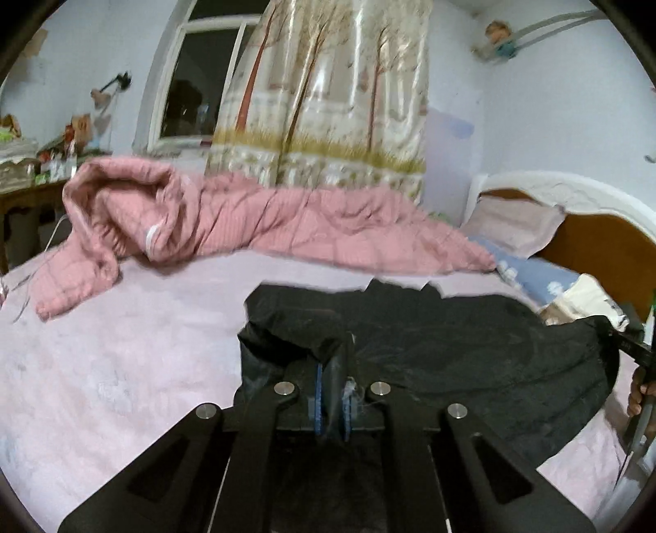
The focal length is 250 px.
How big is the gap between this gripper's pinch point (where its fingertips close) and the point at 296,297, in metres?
0.213

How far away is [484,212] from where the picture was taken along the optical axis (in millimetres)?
1194

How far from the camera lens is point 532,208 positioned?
883 mm

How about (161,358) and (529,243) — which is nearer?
(161,358)

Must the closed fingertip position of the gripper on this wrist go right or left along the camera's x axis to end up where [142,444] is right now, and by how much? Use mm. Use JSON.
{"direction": "left", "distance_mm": 154}

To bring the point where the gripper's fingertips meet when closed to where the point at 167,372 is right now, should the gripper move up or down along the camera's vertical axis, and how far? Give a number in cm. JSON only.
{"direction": "down", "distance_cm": 7.5}

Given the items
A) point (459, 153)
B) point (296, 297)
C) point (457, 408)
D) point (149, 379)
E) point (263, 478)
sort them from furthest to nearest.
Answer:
1. point (459, 153)
2. point (296, 297)
3. point (149, 379)
4. point (457, 408)
5. point (263, 478)

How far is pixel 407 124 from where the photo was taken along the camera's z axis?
118.3cm

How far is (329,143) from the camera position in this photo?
114.2 centimetres

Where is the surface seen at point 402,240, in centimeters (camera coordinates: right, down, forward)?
(22.4, -9.9, 71.0)

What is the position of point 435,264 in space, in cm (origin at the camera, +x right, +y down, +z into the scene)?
(31.9, -2.7, 69.0)

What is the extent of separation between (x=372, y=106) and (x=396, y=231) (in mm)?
881

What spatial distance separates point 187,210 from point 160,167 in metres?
0.132

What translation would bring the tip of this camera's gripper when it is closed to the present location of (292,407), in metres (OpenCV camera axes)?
(-0.011, 0.008, -0.059)

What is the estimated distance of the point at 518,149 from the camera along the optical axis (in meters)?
1.041

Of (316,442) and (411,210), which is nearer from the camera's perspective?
(316,442)

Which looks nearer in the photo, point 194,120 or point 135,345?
point 135,345

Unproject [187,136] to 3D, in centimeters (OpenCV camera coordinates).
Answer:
(-86.3, -85.9, 122.9)

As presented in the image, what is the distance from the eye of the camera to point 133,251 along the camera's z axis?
0.466m

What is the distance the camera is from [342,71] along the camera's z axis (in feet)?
3.240

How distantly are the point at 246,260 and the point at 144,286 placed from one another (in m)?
0.261

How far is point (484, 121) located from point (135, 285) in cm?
206.3

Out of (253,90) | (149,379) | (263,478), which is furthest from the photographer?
(253,90)

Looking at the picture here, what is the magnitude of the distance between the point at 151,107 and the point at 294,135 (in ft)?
3.439

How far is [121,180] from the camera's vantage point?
1.213 ft

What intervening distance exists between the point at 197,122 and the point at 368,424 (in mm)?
1719

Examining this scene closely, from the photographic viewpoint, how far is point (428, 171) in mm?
1385
